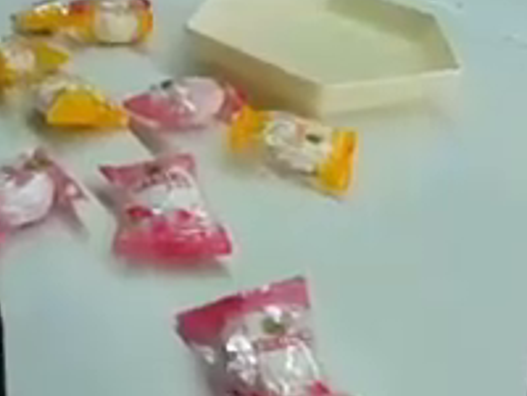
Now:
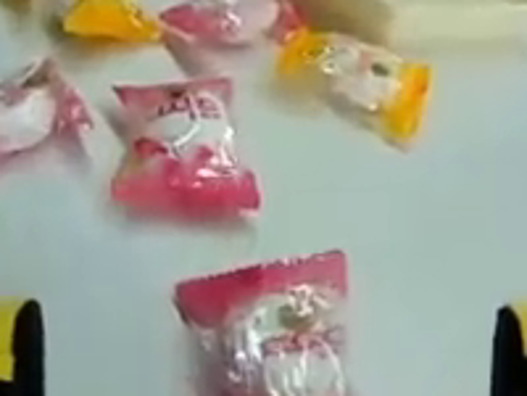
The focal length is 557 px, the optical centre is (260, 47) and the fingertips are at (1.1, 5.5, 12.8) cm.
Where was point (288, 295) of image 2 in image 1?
[266, 312]
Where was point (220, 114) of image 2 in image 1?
[190, 184]
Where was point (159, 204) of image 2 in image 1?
[152, 256]
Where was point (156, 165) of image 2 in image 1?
[147, 226]
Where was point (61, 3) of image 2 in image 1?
[41, 99]
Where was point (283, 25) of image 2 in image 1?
[229, 107]
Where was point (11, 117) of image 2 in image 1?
[20, 196]
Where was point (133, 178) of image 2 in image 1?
[130, 237]
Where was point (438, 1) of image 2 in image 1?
[358, 76]
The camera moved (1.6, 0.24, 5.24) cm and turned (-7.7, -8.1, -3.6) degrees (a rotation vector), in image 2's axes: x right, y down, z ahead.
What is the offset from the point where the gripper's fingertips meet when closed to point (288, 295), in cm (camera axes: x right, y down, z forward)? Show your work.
Match in image 1: (266, 312)
Lens distortion: too large to triangulate
Estimated depth ≈ 14.1 cm
Right of the camera ≈ 0.8 cm
Down from the camera ≈ 6.7 cm
Offset = (right, down, depth) - fingertips = (0.8, 6.7, 14.1) - (1.1, 5.5, 12.8) = (-0.3, 1.2, 1.3) cm
If I closed now, would that point be between the fingertips? maybe
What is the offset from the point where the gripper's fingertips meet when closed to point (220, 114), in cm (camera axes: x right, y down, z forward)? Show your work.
Match in image 1: (190, 184)
Lens distortion: small
Corrected for the turn = (190, 184) rotated by (7.7, 8.1, 3.6) degrees = (264, 104)
Disparity in x = 264 - 220 = 44 px
Pixels from centre = 264 - 260 = 4 px
Depth = (focal length · move right - pixels from centre · move ahead) / disparity = (557 · 1.6 - 4 · 5.24) / 44 = (891.2 - 20.96) / 44 = 870.24 / 44 = 19.8 cm
Right of the camera = (x - centre x) · depth / focal length = (220 - 260) · 19.8 / 557 = -1.4 cm
Down from the camera = (y - centre y) · depth / focal length = (114 - 47) · 19.8 / 557 = 2.4 cm
Offset = (right, down, depth) - fingertips = (-1.4, 2.4, 19.8) - (1.1, 5.5, 12.8) = (-2.5, -3.1, 7.0) cm
If I closed now, would that point be between the fingertips? no
